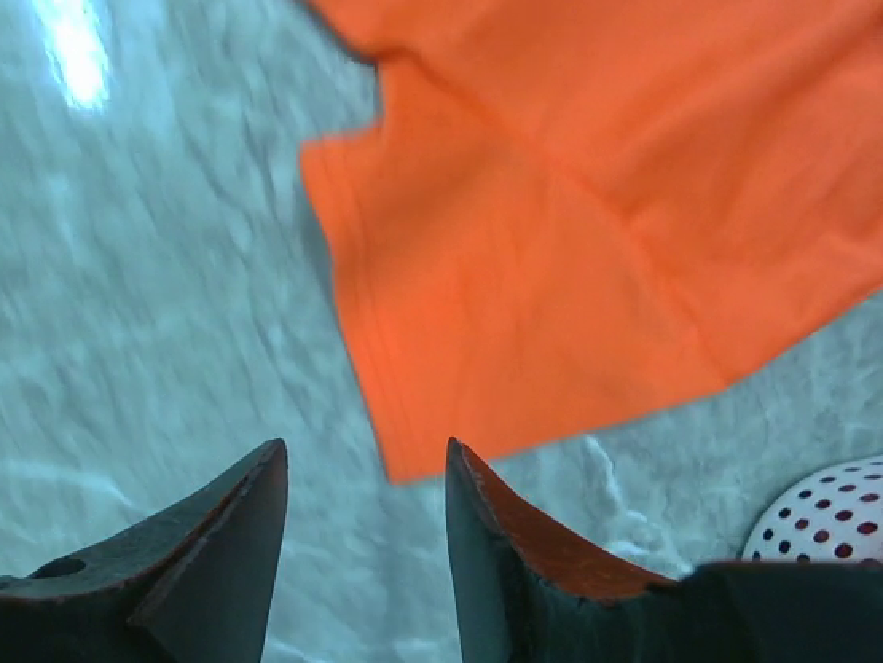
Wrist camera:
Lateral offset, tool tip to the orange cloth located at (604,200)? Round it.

Right by 0.09 metres

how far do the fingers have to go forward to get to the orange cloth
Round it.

About 0.12 metres

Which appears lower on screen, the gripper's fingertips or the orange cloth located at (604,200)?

The gripper's fingertips

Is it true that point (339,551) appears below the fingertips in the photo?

Yes

